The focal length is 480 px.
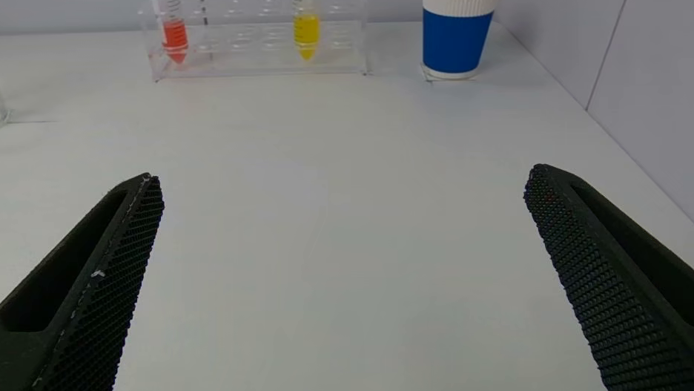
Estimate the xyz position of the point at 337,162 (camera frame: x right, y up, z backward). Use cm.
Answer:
(-0.8, 2.6, -39.3)

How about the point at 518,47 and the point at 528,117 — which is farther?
the point at 518,47

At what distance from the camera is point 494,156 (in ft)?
1.326

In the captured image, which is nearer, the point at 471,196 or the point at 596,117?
the point at 471,196

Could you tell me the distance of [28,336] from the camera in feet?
0.235

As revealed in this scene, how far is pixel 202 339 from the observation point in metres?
0.253

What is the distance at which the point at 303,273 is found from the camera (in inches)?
11.59

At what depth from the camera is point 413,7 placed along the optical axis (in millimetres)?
682

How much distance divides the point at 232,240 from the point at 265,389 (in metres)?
0.113

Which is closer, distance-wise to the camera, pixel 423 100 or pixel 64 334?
pixel 64 334

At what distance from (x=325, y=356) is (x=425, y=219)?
0.425ft

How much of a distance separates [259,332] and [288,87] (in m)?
0.312

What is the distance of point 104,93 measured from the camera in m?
0.492

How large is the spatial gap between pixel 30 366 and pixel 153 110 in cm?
43.5

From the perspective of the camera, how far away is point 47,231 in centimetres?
31.9

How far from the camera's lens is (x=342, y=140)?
16.56 inches

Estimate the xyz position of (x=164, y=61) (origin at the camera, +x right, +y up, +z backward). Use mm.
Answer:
(-205, 151, -528)

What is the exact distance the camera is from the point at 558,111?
0.468 meters

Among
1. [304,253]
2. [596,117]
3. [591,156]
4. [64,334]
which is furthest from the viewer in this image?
[596,117]

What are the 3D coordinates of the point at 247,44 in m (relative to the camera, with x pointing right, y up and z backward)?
(-0.124, 0.186, -0.593)

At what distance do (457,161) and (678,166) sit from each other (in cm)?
14.9

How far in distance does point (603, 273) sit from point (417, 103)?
0.395 m

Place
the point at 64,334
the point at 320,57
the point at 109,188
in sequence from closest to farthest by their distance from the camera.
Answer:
the point at 64,334 < the point at 109,188 < the point at 320,57
